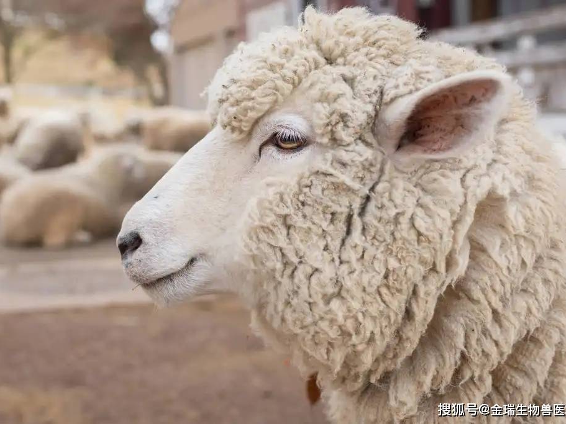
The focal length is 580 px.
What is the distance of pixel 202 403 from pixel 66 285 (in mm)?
2410

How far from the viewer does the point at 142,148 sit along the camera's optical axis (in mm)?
8756

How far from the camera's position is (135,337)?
3621 millimetres

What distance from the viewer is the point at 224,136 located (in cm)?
128

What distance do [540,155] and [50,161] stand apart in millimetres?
8381

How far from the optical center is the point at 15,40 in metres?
12.3

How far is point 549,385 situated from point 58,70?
12753 millimetres

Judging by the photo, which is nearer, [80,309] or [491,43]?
[80,309]

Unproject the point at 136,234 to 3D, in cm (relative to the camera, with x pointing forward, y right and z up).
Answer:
(123, -31, -5)

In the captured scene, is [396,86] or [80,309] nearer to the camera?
[396,86]

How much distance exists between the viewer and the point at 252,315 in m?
1.30

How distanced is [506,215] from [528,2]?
26.3 ft

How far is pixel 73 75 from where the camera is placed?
12372 millimetres

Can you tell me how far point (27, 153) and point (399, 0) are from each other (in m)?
5.95

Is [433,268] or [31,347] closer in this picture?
[433,268]

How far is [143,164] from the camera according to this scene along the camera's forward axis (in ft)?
23.3

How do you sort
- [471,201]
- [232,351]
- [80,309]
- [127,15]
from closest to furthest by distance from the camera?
[471,201] < [232,351] < [80,309] < [127,15]

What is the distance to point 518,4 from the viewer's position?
814cm

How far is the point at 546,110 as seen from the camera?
4464 mm

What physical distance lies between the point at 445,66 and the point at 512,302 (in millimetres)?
501

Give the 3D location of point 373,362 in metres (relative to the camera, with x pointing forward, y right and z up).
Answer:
(1.20, 0.19, -0.31)

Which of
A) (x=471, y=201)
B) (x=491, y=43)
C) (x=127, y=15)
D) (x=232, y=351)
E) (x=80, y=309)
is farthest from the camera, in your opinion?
(x=127, y=15)

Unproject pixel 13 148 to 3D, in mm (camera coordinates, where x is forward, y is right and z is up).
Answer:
(9536, -4388, 1044)
